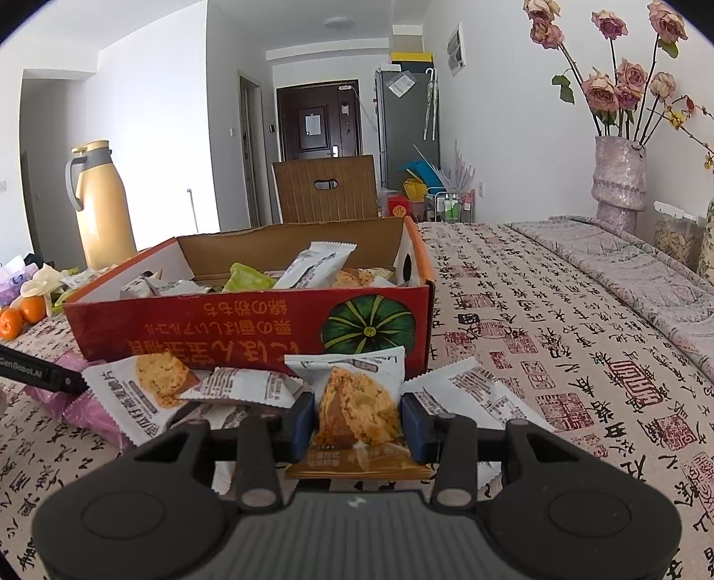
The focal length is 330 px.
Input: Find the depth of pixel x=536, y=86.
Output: approx. 87.7 centimetres
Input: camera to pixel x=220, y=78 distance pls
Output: approx. 224.0 centimetres
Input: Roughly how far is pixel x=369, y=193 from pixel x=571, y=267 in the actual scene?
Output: approx. 92.4 centimetres
